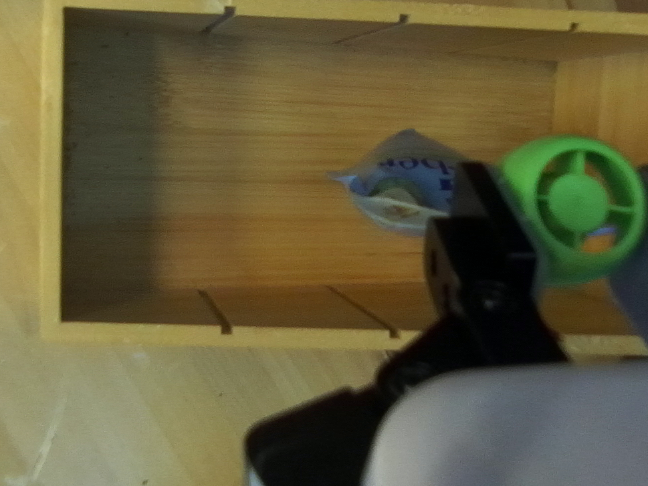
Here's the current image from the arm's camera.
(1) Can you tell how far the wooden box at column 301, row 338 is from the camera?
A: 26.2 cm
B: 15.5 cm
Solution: A
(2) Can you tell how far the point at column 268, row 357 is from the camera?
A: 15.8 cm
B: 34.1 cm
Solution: B
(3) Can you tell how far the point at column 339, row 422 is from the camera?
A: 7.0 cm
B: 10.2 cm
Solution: B
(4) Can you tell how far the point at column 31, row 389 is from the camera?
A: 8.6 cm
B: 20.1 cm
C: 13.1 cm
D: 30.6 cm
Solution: D
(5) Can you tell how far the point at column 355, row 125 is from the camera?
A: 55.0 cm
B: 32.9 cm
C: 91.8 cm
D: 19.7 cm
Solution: B
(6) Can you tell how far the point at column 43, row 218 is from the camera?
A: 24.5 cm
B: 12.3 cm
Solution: A
